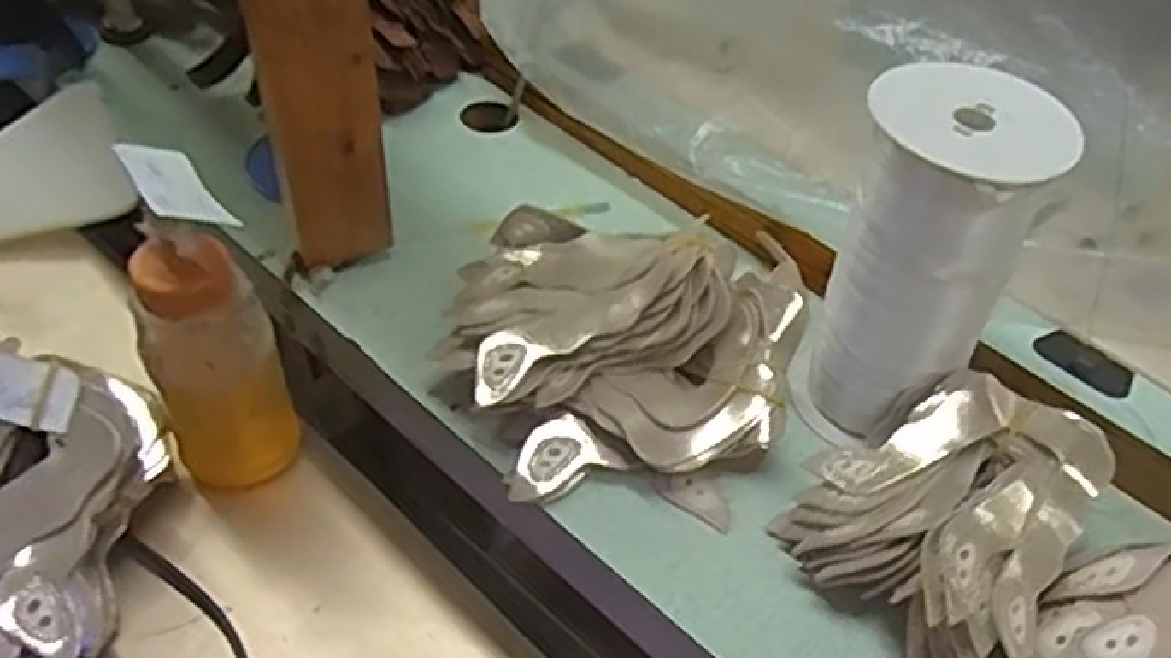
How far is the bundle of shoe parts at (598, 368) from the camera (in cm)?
45.6
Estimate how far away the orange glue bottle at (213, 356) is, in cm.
42.8
